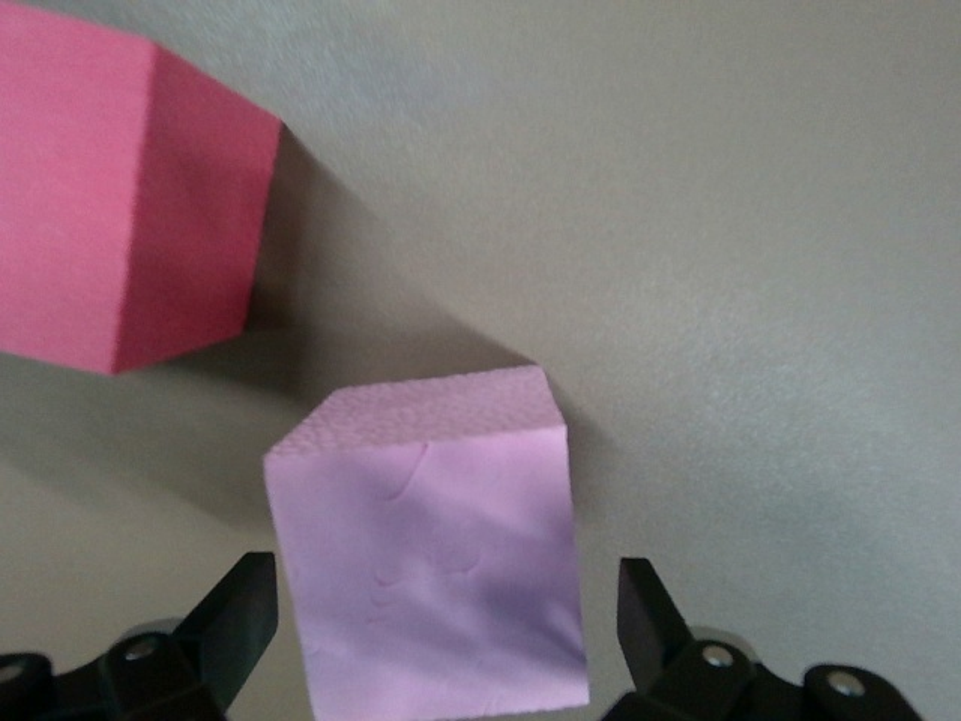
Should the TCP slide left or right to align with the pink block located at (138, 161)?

Left

